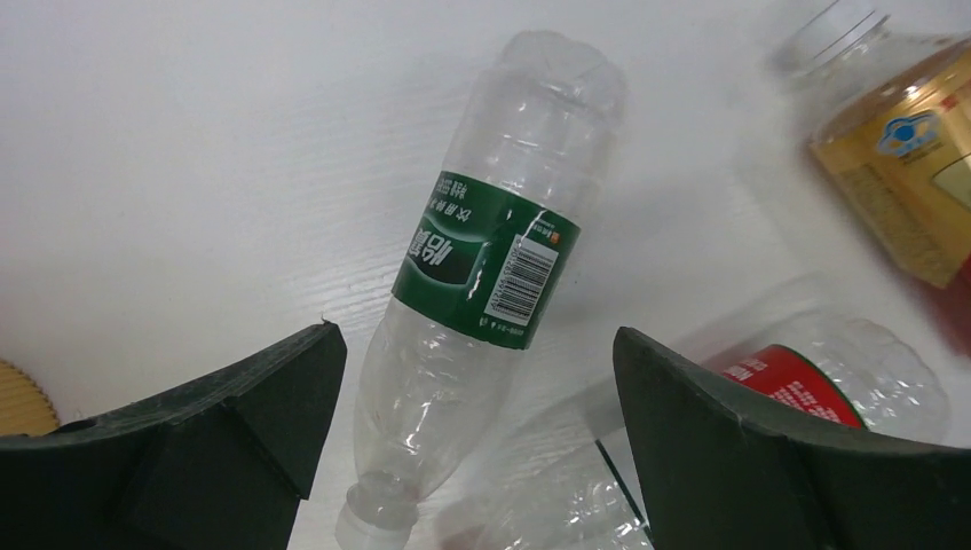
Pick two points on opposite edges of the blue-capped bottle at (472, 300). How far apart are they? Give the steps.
Physical span: about 5.8 cm
Edges: (401, 270), (536, 327)
Span in the image = sqrt((536 - 401)^2 + (327 - 270)^2) = 147 px
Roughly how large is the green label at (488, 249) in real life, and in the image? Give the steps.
Physical span: about 5.4 cm
Edges: (453, 329), (513, 194)
Span in the image = sqrt((513 - 453)^2 + (329 - 194)^2) = 148 px
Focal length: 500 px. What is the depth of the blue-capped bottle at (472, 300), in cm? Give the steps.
Depth = focal length * physical span / span in the image = 500 * 5.8 / 147 = 19.7 cm
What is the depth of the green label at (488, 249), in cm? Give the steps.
Depth = focal length * physical span / span in the image = 500 * 5.4 / 148 = 18.2 cm
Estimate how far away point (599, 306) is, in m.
0.243
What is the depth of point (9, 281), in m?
0.247
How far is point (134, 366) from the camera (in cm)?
24.7
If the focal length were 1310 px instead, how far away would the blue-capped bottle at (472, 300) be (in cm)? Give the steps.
Depth = focal length * physical span / span in the image = 1310 * 5.8 / 147 = 51.7 cm
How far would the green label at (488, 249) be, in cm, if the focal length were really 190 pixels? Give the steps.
Depth = focal length * physical span / span in the image = 190 * 5.4 / 148 = 6.9 cm
